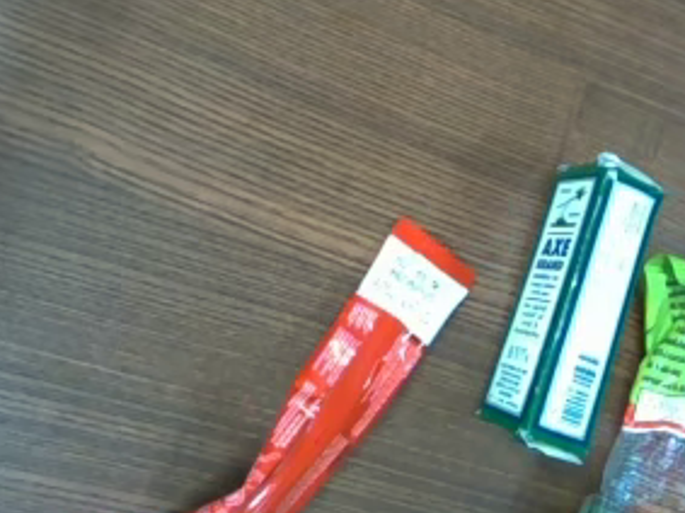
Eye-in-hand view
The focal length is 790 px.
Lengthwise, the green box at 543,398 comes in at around 97 mm.
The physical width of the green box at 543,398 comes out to 35 mm.
